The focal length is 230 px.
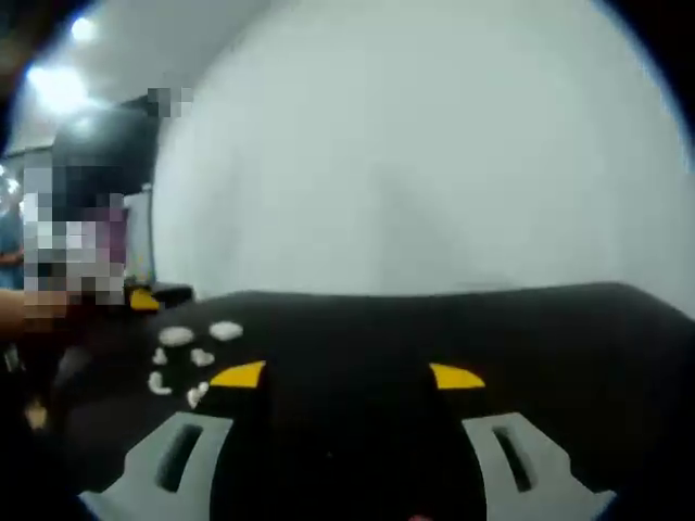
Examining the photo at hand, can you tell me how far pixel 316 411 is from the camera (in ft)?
0.469

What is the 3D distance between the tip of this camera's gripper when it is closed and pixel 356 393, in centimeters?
6.2

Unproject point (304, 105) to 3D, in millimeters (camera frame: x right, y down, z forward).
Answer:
(-142, -507, 613)

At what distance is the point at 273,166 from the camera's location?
2.313 feet

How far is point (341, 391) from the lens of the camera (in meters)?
0.169

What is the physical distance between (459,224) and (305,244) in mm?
426

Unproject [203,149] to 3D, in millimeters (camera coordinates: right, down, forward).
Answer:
(-799, -623, 976)

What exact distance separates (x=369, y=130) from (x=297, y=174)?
0.850 ft

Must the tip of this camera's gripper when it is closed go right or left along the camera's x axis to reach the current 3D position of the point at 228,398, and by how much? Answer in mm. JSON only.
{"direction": "left", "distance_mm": 58}

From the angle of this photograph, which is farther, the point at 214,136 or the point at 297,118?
the point at 214,136

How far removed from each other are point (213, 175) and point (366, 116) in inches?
31.76

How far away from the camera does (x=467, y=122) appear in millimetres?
398

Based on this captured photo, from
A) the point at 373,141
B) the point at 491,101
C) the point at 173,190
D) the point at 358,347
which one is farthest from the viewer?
the point at 173,190

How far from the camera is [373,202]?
545mm

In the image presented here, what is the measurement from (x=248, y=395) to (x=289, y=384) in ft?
0.427

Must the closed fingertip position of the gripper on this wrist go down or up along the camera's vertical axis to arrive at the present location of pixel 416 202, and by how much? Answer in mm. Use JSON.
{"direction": "up", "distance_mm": 190}

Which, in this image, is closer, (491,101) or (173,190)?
(491,101)

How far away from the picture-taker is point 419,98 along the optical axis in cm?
44.1

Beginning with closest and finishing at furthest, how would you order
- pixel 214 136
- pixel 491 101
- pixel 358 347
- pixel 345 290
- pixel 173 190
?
pixel 358 347 → pixel 491 101 → pixel 345 290 → pixel 214 136 → pixel 173 190

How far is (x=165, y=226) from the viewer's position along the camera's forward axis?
140.4 centimetres

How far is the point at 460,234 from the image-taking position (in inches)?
17.75

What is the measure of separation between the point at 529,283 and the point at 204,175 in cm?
137.3

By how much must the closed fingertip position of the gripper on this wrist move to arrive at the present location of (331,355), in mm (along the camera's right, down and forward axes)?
(-30, 52, 121)

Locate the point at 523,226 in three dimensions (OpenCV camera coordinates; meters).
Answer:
(0.363, -0.074, 0.371)

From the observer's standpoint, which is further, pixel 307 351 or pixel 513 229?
pixel 513 229

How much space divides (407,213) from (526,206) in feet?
0.895

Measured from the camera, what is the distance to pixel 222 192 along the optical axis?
2.899 feet
